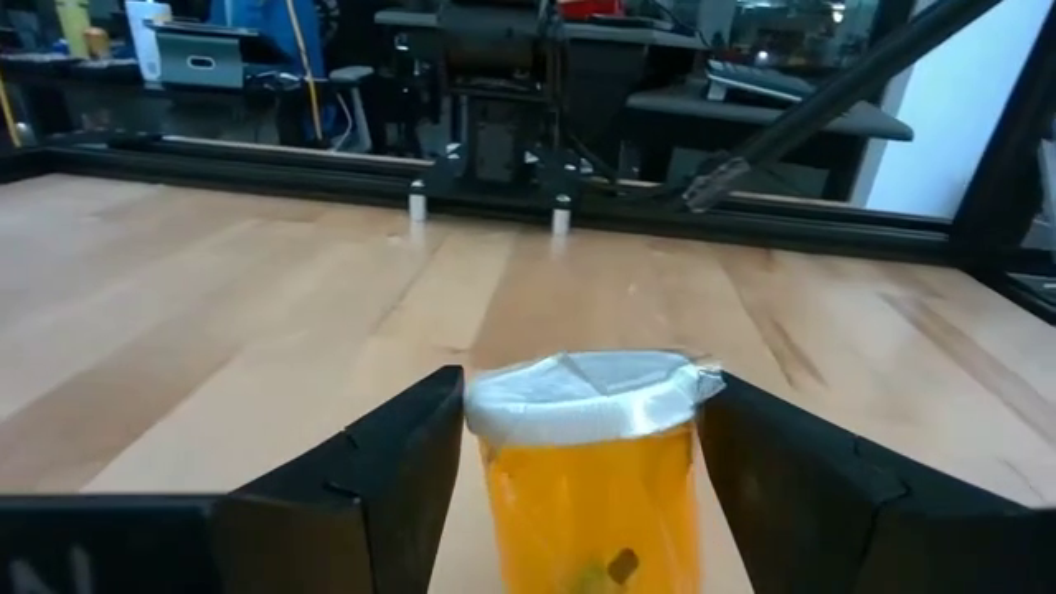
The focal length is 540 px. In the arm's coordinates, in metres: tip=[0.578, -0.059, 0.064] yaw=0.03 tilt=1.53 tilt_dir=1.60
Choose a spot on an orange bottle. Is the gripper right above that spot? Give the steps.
Orange bottle: pixel (589, 494)
Spot straight below the gripper: (582, 395)
Error right in the picture ≈ 0.000 m
Error up in the picture ≈ -0.020 m
Picture right, in the arm's axes = (cos(yaw), sin(yaw)) = (cos(0.03), sin(0.03)) = (1.000, 0.030)
Picture up, in the arm's axes = (-sin(yaw), cos(yaw)) = (-0.030, 1.000)
Move = error right · picture right + error up · picture up = 0.000 · (1.000, 0.030) + (-0.020) · (-0.030, 1.000) = (0.001, -0.020) m
Target = tip + move = (0.578, -0.059) + (0.001, -0.020) = (0.579, -0.079) m
Length of the move = √(0.001² + (-0.020)²) = 0.02002 m
Lined up (within 0.02 m)? 0.02002 ≥ 0.02, so no
